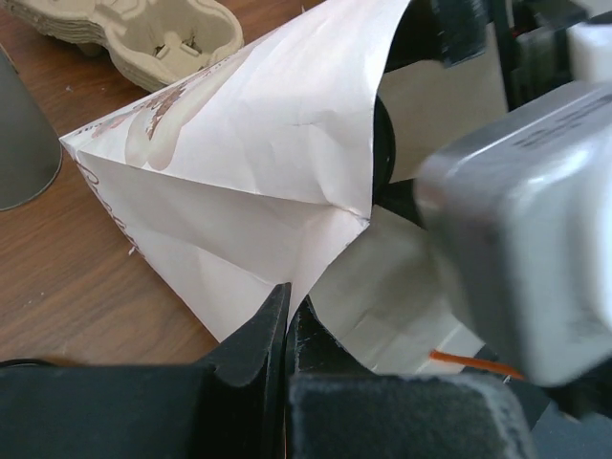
What's nearer the camera in this picture, the spot at (96, 38) or the spot at (304, 395)?
the spot at (304, 395)
From the camera's point of view, is the spot at (115, 331) more than 18 cm away?
yes
Compared with the spot at (536, 437), is the spot at (82, 348) farther from the camera?
no
What's the range from the camera to the spot at (183, 354), in centimeters?
around 31.0 cm
Checking: how far is the spot at (96, 38) from the spot at (536, 437), in centimeters?
around 55.4 cm
Is the spot at (182, 318) less than 60 cm from the camera?
yes
